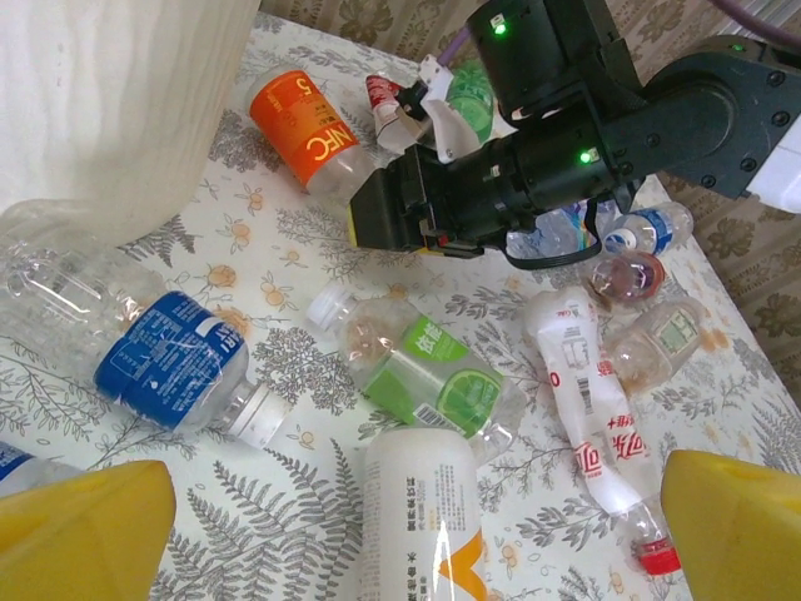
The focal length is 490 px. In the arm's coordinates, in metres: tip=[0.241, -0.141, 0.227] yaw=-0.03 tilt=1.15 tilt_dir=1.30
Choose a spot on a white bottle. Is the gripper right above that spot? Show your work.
White bottle: pixel (421, 544)
Where the gripper would land: (217, 590)
Offset right in the image ≈ 0.082 m
Offset up in the image ≈ 0.017 m
Image right, in the arm's axes = (cos(yaw), sin(yaw)) = (cos(-0.03), sin(-0.03)) = (1.000, -0.030)
Image up, in the arm's axes = (-sin(yaw), cos(yaw)) = (0.030, 1.000)
Move = offset right · image right + offset up · image up = 0.082 · (1.000, -0.030) + 0.017 · (0.030, 1.000) = (0.083, 0.015) m
Target = tip + move = (0.241, -0.141) + (0.083, 0.015) = (0.324, -0.126) m
Length of the move = √(0.083² + 0.015²) = 0.084 m
Lined up (within 0.02 m)? 0.084 ≥ 0.02, so no
